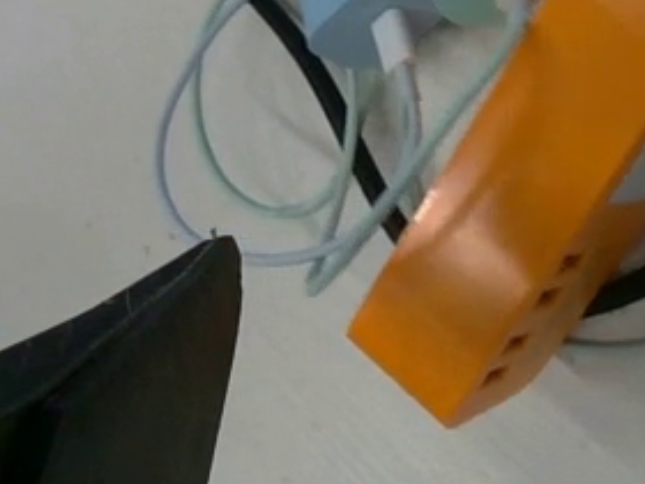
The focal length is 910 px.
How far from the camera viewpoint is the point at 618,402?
0.225 metres

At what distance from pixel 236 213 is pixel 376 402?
8.0 cm

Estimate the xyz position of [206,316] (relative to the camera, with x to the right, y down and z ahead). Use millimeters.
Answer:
(-16, 10, 136)

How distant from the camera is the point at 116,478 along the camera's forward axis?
104 mm

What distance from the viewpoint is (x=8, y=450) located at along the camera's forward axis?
0.081 meters

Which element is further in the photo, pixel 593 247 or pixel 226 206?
pixel 226 206

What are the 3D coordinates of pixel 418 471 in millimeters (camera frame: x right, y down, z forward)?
(29, 67, 271)

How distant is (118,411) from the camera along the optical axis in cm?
10.4

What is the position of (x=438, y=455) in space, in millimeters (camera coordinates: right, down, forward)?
(34, 61, 265)

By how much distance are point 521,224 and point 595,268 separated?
0.032 meters

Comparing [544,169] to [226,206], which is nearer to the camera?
[544,169]

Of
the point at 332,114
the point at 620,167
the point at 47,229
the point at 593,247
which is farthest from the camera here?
the point at 47,229

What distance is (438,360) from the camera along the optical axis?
0.191 meters

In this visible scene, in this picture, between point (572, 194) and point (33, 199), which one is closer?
point (572, 194)

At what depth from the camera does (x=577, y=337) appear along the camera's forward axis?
0.755 feet

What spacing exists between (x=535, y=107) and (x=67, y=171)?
0.815 ft

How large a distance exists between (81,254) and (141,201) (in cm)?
4.4

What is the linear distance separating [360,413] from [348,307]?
3.2cm

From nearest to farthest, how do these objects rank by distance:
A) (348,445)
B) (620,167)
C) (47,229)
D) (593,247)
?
(620,167), (593,247), (348,445), (47,229)

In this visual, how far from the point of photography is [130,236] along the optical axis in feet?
1.154

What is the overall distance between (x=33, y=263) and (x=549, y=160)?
281 mm

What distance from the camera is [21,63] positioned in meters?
0.391

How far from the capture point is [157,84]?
33.3 cm
